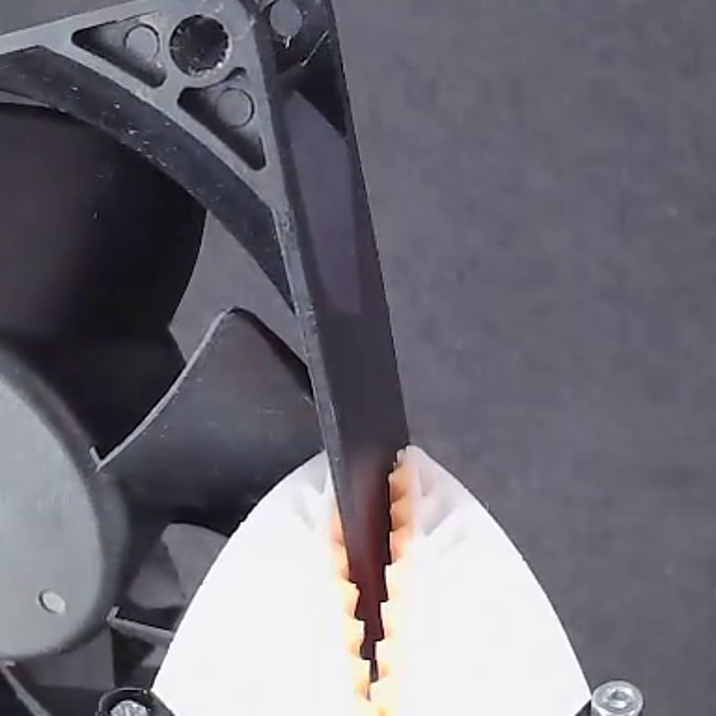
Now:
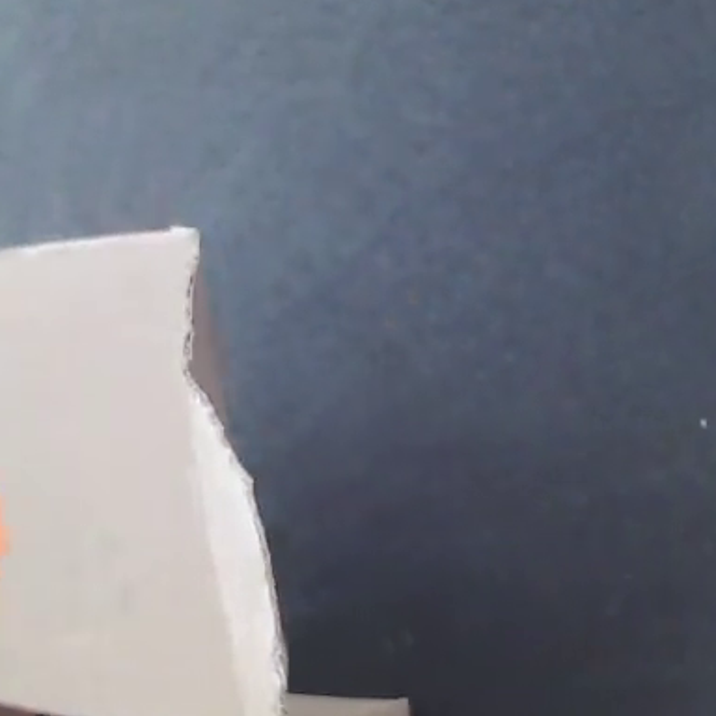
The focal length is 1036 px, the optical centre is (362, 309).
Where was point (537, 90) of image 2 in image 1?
out of view
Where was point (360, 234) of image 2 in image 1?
out of view
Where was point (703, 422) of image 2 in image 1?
out of view
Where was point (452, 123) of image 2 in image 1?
out of view
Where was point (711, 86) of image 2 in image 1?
out of view
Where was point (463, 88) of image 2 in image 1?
out of view
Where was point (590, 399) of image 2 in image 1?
out of view
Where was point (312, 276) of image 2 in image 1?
out of view
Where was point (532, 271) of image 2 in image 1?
out of view
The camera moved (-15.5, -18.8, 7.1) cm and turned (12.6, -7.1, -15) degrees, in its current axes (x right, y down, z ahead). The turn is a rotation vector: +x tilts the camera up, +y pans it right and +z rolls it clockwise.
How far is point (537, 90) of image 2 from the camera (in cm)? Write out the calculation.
Same point in image 1: out of view, so can't triangulate
Depth ~ 35.8 cm
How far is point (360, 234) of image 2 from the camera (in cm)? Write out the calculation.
Same point in image 1: out of view, so can't triangulate
Depth ~ 36.0 cm
